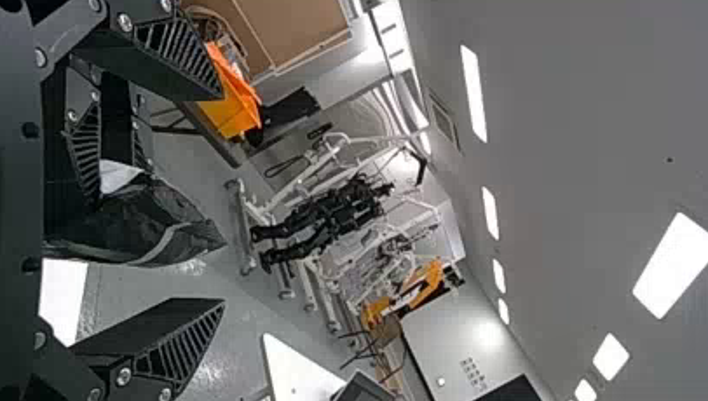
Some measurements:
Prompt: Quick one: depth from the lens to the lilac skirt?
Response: Not in frame

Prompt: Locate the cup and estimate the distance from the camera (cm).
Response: No cup visible

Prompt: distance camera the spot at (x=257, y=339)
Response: ~266 cm

